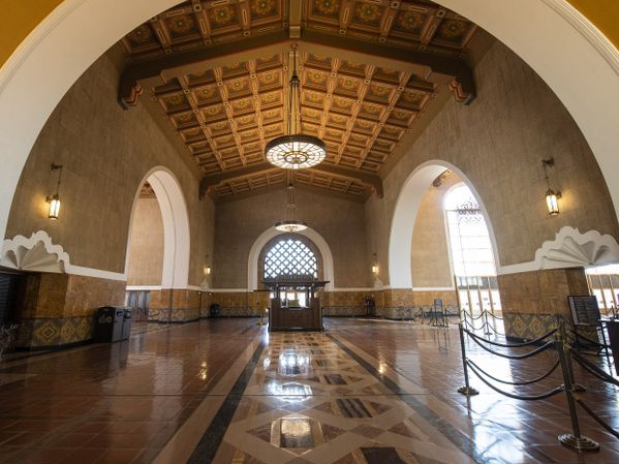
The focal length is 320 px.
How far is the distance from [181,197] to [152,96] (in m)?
4.02

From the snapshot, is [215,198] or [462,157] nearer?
[462,157]

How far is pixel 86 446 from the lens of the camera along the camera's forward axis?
84.8 inches

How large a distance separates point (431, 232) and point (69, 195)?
1530 cm

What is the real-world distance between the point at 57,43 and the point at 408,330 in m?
10.4

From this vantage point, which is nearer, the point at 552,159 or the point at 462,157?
the point at 552,159

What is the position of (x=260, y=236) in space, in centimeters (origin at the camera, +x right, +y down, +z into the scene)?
(-281, 22, 1795)

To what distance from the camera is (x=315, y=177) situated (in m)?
17.2

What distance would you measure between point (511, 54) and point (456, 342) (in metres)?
6.25

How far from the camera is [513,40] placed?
450 centimetres

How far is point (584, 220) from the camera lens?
5654 mm

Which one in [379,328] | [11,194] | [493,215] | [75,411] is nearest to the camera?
[75,411]

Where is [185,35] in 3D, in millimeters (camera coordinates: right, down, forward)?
(-3061, -4822, 7569)

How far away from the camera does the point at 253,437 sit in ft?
7.73

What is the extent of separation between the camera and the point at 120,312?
7313mm

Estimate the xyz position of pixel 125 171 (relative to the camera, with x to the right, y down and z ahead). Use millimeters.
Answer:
(-4942, -1636, 8205)

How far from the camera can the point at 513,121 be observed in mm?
6966

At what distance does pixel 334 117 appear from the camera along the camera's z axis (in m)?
11.8

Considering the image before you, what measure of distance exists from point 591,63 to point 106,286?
31.2ft

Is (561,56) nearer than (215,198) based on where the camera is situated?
Yes

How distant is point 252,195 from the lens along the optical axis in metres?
18.3

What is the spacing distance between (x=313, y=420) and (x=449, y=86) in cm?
876

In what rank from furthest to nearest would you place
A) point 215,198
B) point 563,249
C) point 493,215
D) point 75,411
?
point 215,198
point 493,215
point 563,249
point 75,411
